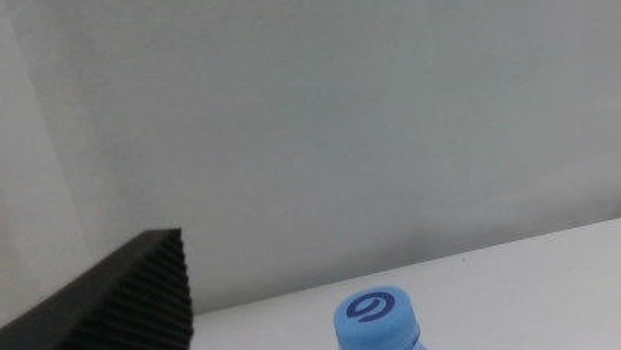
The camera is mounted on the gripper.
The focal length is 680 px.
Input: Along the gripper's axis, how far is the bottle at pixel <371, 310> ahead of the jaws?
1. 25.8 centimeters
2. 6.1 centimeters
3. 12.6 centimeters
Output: 3
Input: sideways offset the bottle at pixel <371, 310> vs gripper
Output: 1.7 centimeters left
